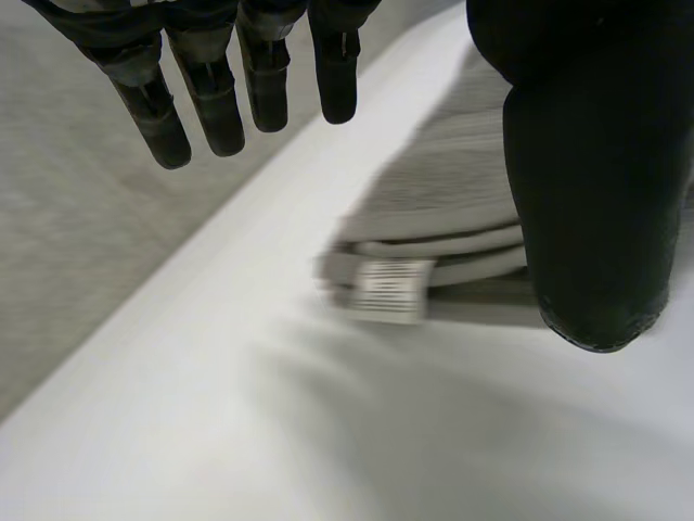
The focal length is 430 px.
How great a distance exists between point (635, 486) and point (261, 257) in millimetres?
356

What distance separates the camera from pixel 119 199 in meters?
0.583

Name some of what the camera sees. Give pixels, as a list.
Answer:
- white label (389, 291)

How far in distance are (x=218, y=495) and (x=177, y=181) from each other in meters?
0.513

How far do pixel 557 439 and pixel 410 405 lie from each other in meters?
0.063

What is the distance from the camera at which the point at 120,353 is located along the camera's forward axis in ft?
1.497

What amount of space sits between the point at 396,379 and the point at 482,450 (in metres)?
0.058

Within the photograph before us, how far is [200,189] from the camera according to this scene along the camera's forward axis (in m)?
0.649

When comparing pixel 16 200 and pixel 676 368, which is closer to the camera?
pixel 676 368

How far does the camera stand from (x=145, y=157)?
59.8 cm

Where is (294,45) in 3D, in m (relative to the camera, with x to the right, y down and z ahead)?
(-0.092, -0.377, 0.728)

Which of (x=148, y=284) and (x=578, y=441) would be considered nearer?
(x=578, y=441)

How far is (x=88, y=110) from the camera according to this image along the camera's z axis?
551 mm

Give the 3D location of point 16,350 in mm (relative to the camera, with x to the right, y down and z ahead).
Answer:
(-411, 107, 524)

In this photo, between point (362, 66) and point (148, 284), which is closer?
point (148, 284)

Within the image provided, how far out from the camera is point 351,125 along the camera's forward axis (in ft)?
2.008

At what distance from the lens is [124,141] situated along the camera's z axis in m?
0.581

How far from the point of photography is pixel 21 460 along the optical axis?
39.4 centimetres
